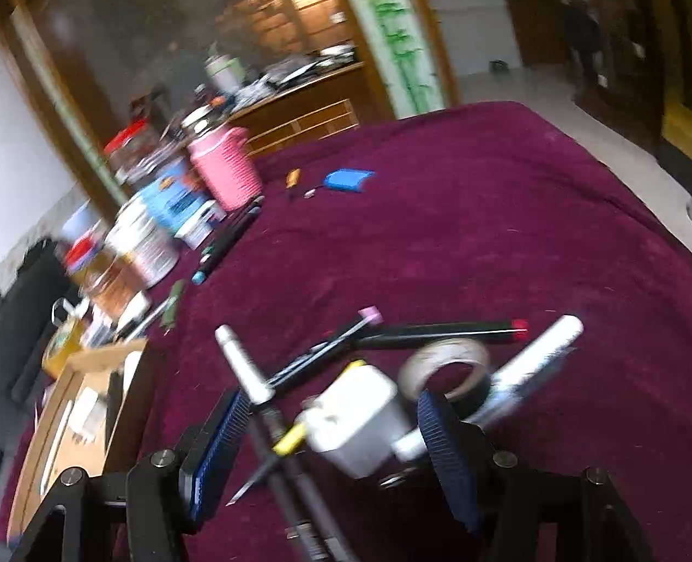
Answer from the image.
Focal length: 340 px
Give me the depth of the surface at (594, 405). A rough figure will do. 15 centimetres.
Compute the depth of the surface at (54, 363) in camera coordinates. A rough figure will do. 35 centimetres.
Range to the surface at (208, 158)? A rough figure will do. 48 centimetres.
The surface at (551, 278) closer than 40 centimetres to the lens? Answer yes or no. Yes.
How far away does the surface at (561, 82) sit from the point where this was shot? A rough figure will do. 269 centimetres.
ok so the surface at (94, 86) and the surface at (370, 170), which one is further away from the camera in this shot The surface at (94, 86).
